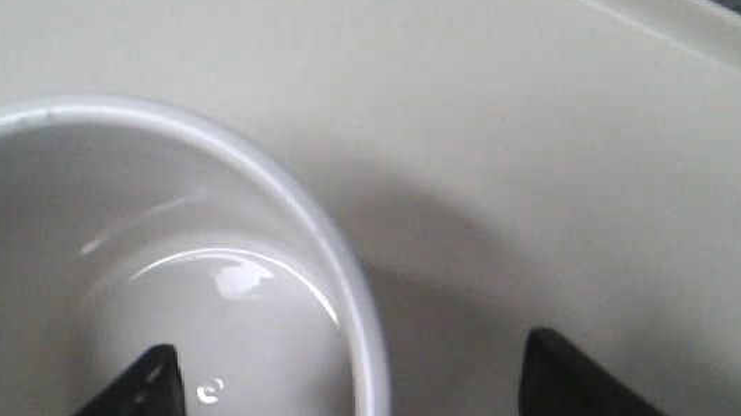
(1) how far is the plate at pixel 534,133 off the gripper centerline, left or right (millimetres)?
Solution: 48 millimetres right
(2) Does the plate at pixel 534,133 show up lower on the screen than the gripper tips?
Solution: No
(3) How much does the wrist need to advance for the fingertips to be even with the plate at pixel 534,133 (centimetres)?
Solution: Around 8.0 centimetres
